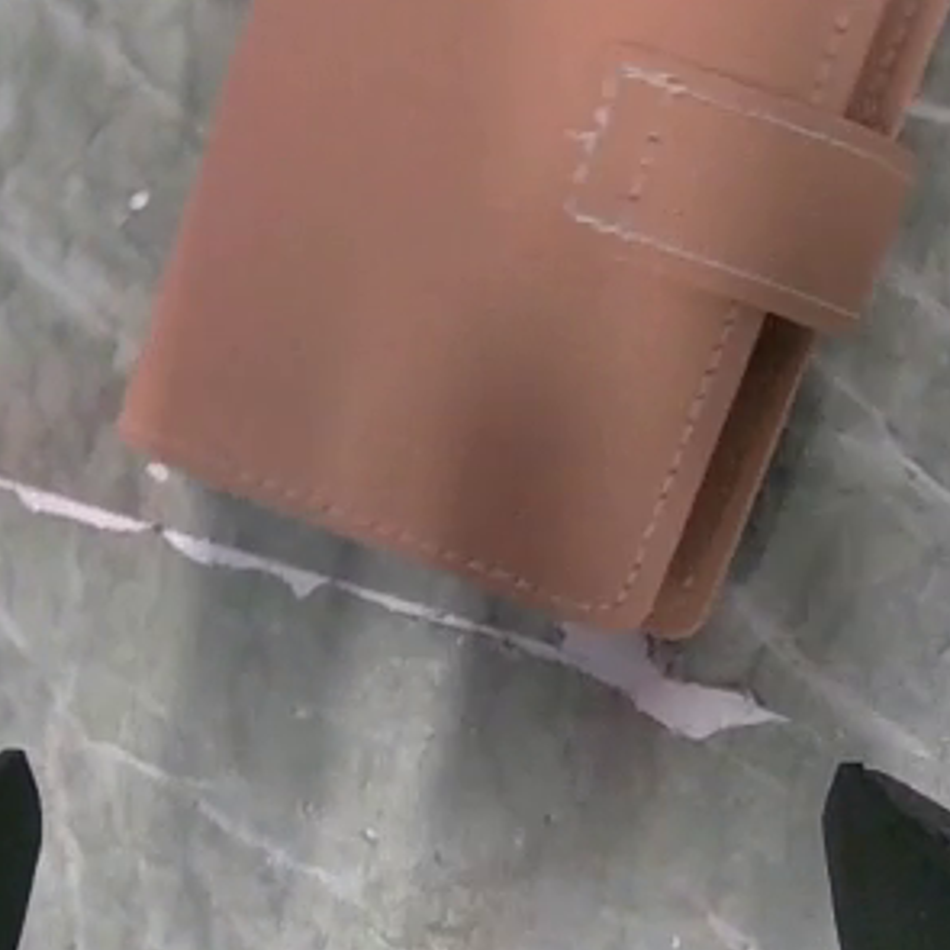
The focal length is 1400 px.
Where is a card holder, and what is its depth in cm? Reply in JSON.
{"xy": [475, 172], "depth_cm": 16.0}
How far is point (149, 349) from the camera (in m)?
0.172
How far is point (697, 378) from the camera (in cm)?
15.9
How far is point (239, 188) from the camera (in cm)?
16.5
